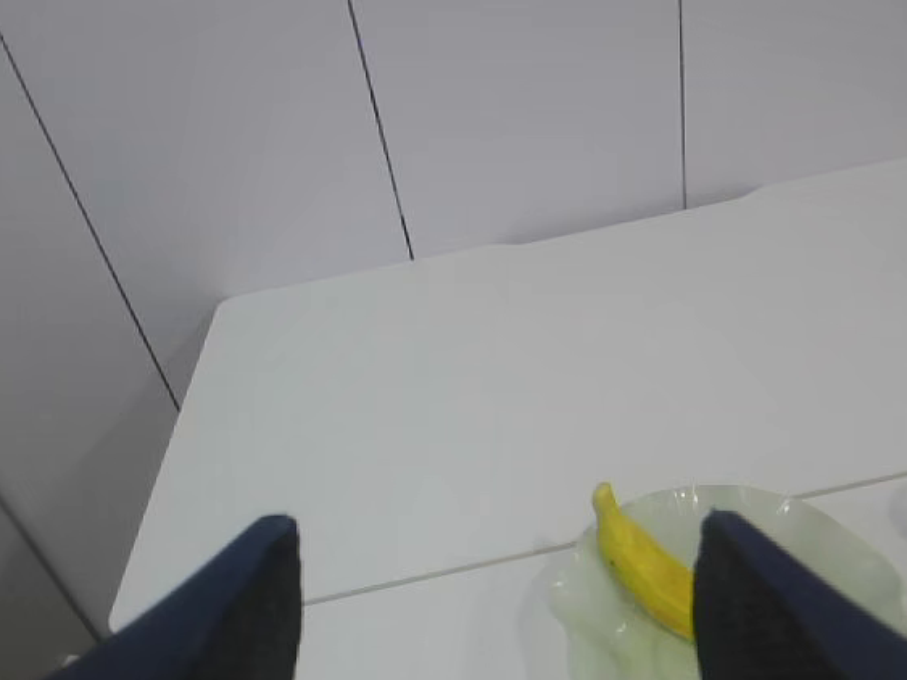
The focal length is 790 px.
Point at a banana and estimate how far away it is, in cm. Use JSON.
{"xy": [646, 571], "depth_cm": 54.9}
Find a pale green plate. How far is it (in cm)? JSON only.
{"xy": [629, 661], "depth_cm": 53.5}
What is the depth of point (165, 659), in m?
0.08
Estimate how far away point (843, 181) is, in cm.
111.4
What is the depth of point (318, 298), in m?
1.10
